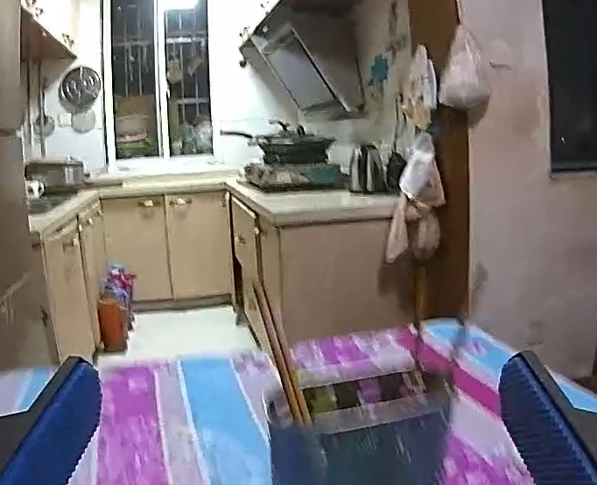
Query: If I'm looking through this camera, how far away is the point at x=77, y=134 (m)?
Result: 3.34m
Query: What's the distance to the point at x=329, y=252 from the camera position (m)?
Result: 1.89m
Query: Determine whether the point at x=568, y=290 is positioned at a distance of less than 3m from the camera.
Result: yes
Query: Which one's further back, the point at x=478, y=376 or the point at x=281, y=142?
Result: the point at x=281, y=142
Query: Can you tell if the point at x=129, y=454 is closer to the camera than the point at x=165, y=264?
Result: yes
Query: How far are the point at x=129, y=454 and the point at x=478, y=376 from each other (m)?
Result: 0.46m
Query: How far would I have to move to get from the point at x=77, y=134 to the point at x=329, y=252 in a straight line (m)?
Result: 2.27m
